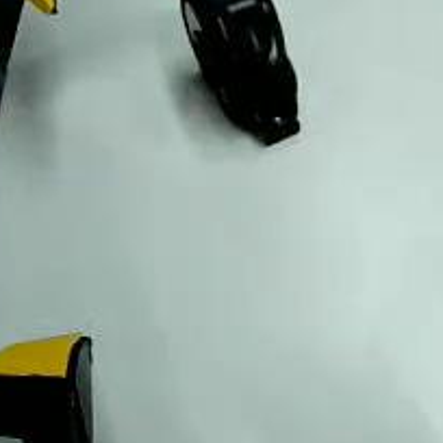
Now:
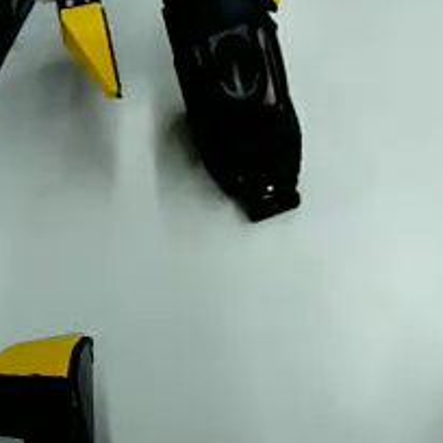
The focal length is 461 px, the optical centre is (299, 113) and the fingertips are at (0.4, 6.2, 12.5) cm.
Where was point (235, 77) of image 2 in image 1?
[252, 37]
